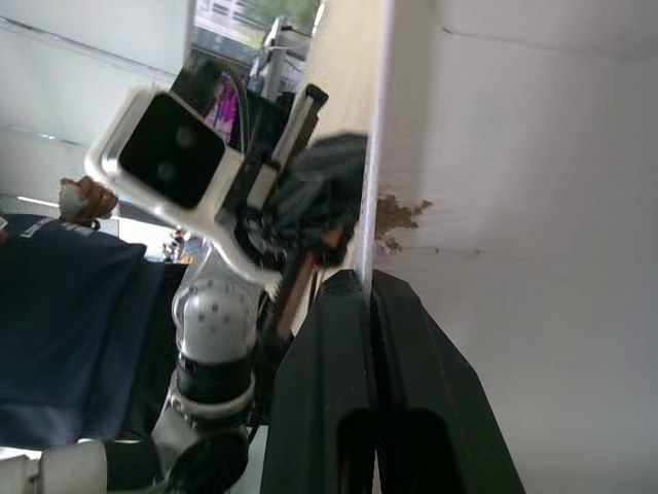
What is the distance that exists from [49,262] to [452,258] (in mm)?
1007

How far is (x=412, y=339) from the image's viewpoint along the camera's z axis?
6.6 centimetres

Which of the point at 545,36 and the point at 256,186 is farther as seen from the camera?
the point at 256,186

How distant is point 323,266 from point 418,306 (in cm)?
11.4

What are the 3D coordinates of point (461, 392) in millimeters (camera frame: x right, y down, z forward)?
(20, 21, 59)

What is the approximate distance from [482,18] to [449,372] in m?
0.11

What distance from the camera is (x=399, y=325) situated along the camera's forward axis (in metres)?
0.07

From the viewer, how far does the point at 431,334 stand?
6.5 cm

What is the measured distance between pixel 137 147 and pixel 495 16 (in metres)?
0.14

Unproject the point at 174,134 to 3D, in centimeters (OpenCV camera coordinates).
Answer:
(-6.3, -4.7, 17.0)

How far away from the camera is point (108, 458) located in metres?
0.30

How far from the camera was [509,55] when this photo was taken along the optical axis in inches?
4.94

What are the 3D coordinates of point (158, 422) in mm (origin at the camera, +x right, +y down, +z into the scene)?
(-127, 135, 310)

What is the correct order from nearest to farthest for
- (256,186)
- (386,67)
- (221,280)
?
(386,67) → (256,186) → (221,280)

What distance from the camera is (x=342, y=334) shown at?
6.8cm

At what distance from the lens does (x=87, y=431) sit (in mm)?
784

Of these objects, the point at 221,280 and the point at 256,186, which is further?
the point at 221,280

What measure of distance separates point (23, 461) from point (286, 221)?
0.948ft

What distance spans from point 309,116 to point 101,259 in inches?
35.35

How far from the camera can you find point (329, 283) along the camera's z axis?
0.08 meters

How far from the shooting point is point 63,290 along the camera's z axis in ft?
2.85

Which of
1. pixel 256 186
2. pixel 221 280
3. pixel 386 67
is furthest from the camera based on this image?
pixel 221 280

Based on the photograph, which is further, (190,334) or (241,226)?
(190,334)
